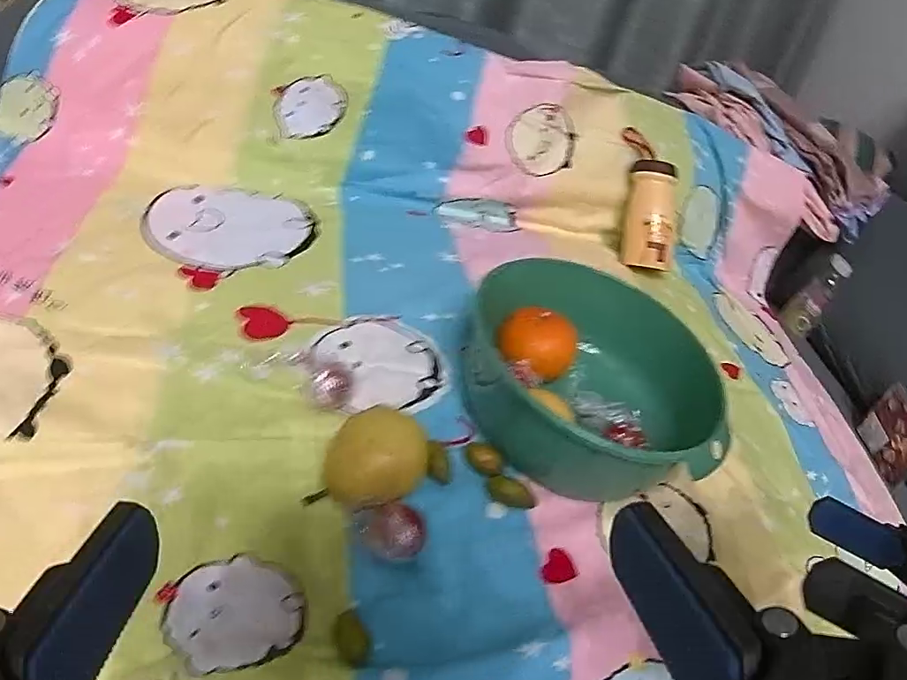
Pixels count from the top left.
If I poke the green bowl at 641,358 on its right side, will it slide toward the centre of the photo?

yes

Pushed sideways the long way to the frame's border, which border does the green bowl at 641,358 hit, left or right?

left

